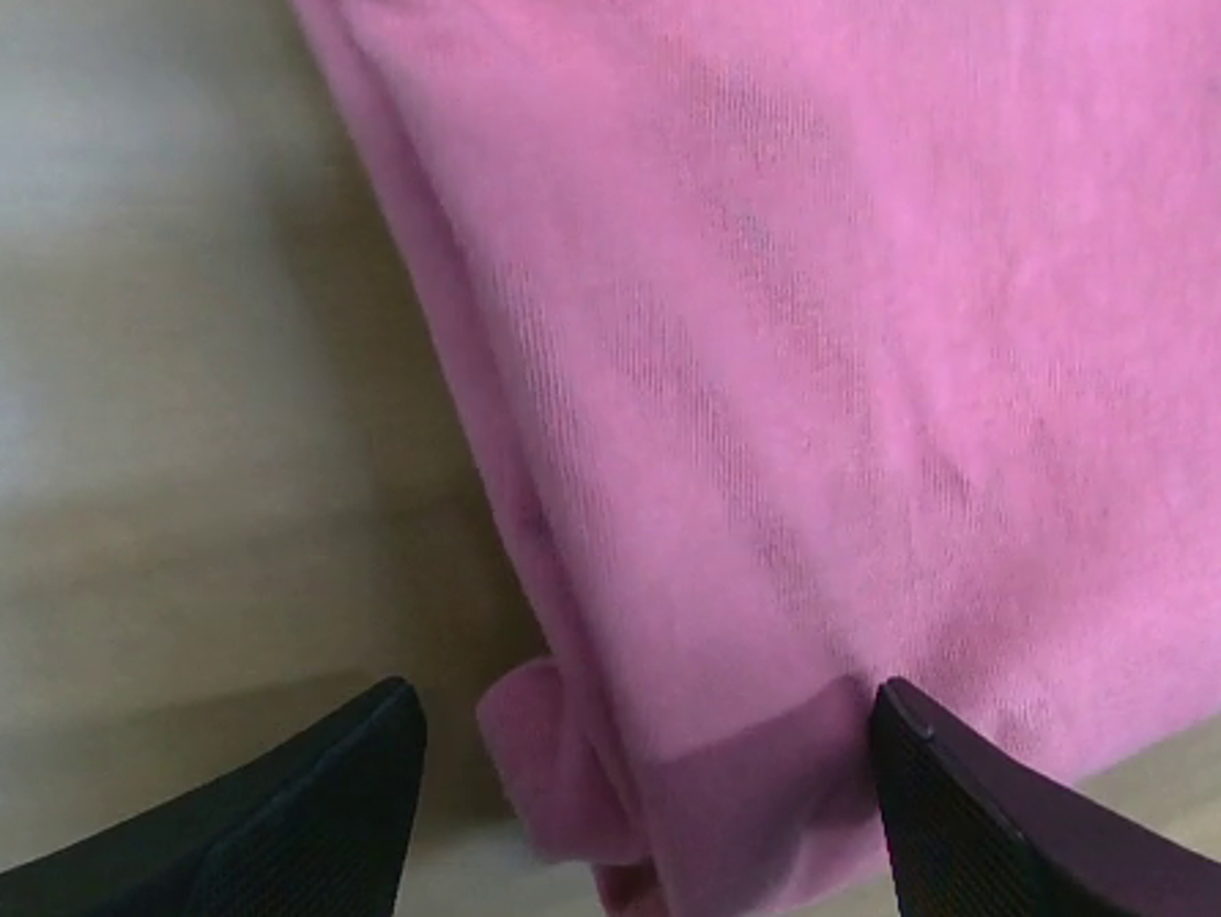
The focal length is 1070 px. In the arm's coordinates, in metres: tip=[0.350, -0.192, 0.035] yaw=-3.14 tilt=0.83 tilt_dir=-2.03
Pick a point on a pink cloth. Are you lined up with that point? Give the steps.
Pink cloth: pixel (1003, 302)
Spot straight below the gripper: (644, 687)
Offset right in the image ≈ 0.063 m
Offset up in the image ≈ 0.054 m
Image right, in the arm's axes = (cos(yaw), sin(yaw)) = (cos(-3.14), sin(-3.14)) = (-1.000, -0.002)
Image up, in the arm's axes = (-sin(yaw), cos(yaw)) = (0.002, -1.000)
Move = offset right × image right + offset up × image up = 0.063 × (-1.000, -0.002) + 0.054 × (0.002, -1.000) = (-0.063, -0.054) m
New position = tip + move = (0.350, -0.192) + (-0.063, -0.054) = (0.287, -0.246) m
Distance to move = √((-0.063)² + (-0.054)²) = 0.083 m
Lined up (within 0.02 m)? 0.083 ≥ 0.02, so no
